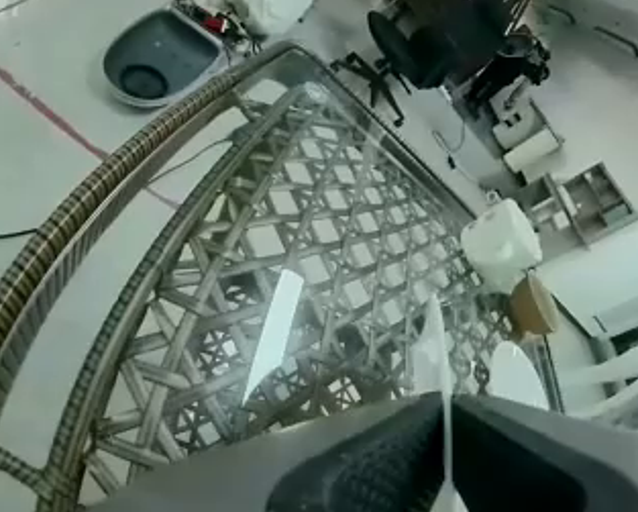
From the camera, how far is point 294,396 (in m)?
0.19

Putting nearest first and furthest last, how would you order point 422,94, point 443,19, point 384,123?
point 384,123, point 443,19, point 422,94

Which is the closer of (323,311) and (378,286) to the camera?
(323,311)

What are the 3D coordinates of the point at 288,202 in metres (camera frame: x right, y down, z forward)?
(-0.026, -0.043, 0.264)

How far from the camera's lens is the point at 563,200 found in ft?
7.60

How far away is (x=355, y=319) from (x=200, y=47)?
1.27 meters

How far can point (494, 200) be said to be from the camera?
2.79 meters

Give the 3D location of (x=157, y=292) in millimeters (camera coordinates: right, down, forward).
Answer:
(-90, 20, 176)

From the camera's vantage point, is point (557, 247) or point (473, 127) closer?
point (557, 247)

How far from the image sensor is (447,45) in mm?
1461

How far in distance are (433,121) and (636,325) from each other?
426.1cm

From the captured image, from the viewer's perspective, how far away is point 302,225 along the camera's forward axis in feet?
0.87

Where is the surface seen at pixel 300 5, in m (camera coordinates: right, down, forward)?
(-0.183, -1.214, 1.325)

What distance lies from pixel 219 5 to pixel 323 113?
146.5cm

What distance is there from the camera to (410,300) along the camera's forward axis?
0.984ft

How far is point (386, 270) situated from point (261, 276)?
0.13m

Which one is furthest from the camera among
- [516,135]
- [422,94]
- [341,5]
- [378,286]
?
[516,135]

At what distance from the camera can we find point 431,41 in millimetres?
1611

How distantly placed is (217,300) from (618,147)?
408.2 centimetres

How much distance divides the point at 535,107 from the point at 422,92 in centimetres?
203.1

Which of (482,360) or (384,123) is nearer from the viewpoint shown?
(482,360)

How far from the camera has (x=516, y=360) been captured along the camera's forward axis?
33.4 cm

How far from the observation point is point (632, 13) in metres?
1.81
